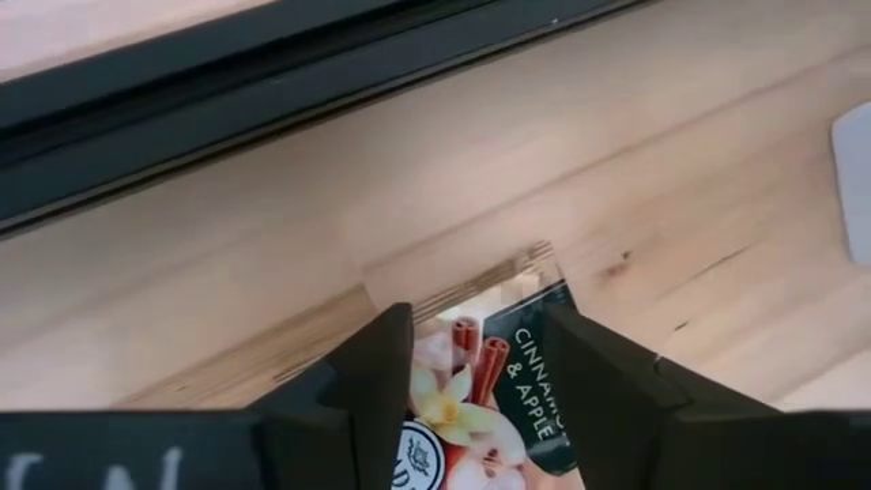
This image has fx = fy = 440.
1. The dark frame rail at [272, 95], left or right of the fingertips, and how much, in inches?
left: 1.7 in
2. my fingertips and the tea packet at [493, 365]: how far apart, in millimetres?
10 mm
